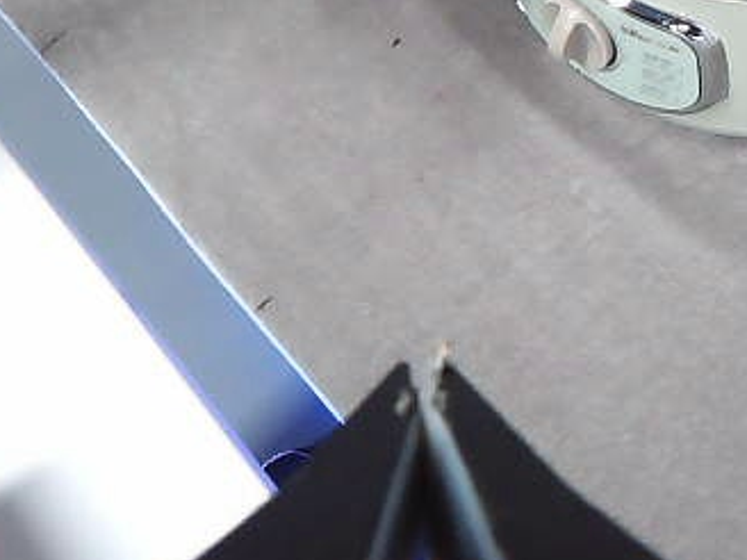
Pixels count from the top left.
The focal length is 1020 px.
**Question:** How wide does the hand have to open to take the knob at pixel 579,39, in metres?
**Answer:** Close to 0.030 metres.

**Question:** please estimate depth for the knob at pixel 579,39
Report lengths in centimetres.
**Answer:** Somewhere near 43.7 centimetres.

